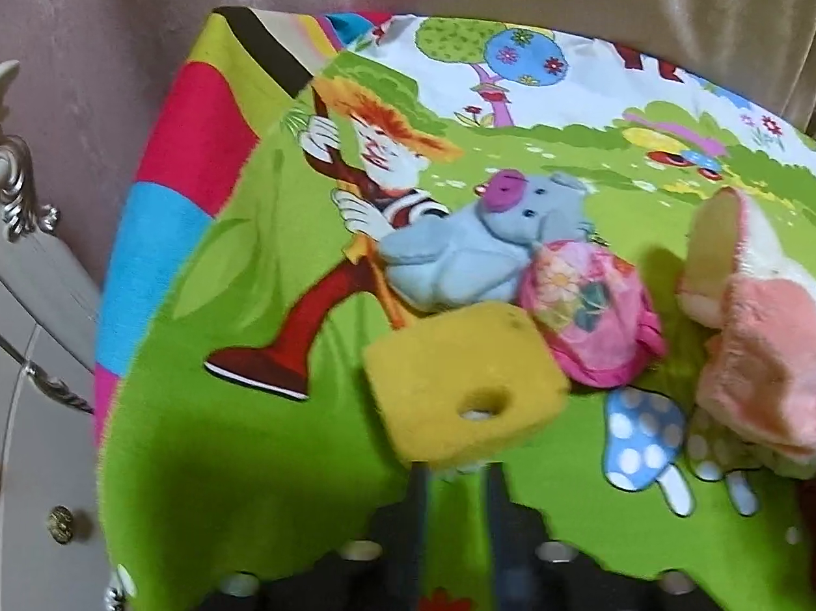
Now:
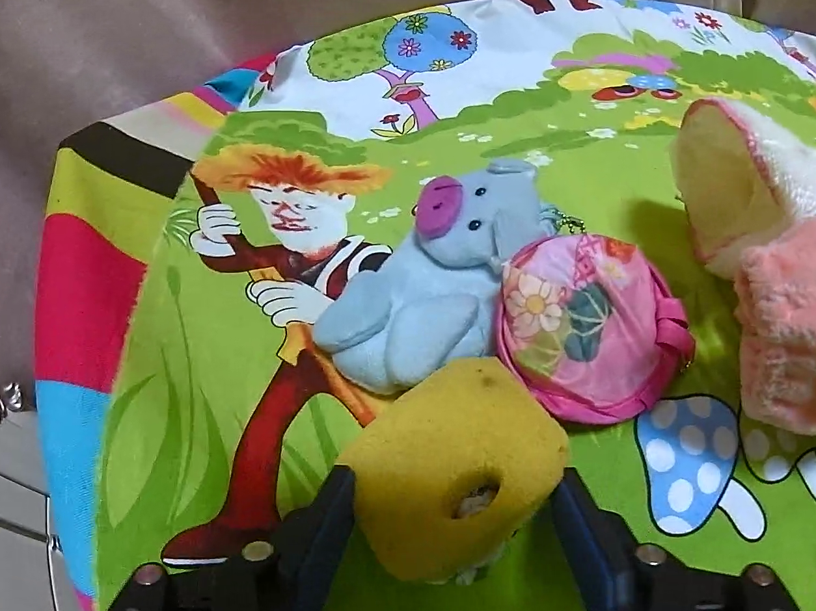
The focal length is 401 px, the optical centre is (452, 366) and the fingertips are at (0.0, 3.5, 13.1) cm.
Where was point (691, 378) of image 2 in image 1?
[658, 379]
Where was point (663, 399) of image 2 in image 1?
[632, 386]
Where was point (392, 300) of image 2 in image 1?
[449, 243]
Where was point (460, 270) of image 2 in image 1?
[507, 242]
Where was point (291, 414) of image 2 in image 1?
[340, 298]
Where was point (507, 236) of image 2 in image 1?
[553, 230]
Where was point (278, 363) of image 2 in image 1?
[341, 257]
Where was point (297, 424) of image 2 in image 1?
[343, 308]
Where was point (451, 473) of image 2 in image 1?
[473, 383]
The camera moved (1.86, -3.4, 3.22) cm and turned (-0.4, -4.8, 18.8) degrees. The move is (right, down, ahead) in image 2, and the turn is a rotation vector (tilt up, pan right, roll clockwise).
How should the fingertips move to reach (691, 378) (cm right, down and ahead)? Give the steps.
Same point in image 1: (658, 379)
Lens distortion: too large to triangulate
Depth by eye ≈ 13.7 cm
Right of the camera ≈ 9.3 cm
Down from the camera ≈ 0.5 cm
From the fingertips = (right, down, depth) - fingertips = (9.3, 0.5, 13.7) - (0.0, 3.5, 13.1) = (9.3, -3.0, 0.6) cm
Between the fingers? no
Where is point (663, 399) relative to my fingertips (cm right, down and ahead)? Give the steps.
Same point in image 1: (632, 386)
Lens distortion: too large to triangulate
Depth by eye ≈ 13.6 cm
Right of the camera ≈ 7.9 cm
Down from the camera ≈ 1.2 cm
From the fingertips = (right, down, depth) - fingertips = (7.9, 1.2, 13.6) - (0.0, 3.5, 13.1) = (7.9, -2.3, 0.5) cm
Between the fingers? no
